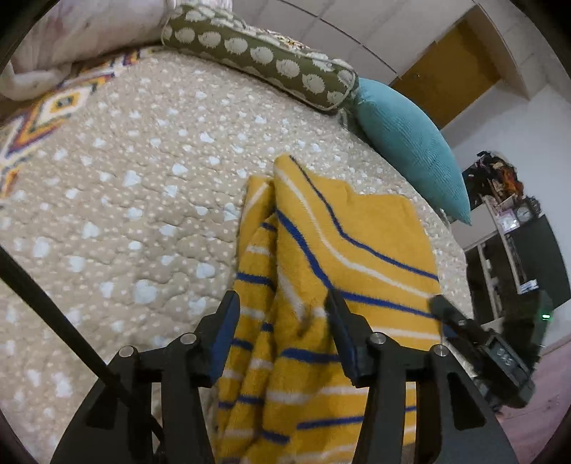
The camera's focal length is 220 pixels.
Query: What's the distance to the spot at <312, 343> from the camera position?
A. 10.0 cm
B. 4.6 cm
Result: A. 10.0 cm
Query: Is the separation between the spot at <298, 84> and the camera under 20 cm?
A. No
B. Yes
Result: A. No
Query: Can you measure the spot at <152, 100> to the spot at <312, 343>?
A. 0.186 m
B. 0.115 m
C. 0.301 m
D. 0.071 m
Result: C. 0.301 m
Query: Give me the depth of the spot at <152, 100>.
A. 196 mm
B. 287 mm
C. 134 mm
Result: A. 196 mm
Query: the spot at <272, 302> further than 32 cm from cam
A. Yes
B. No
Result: B. No
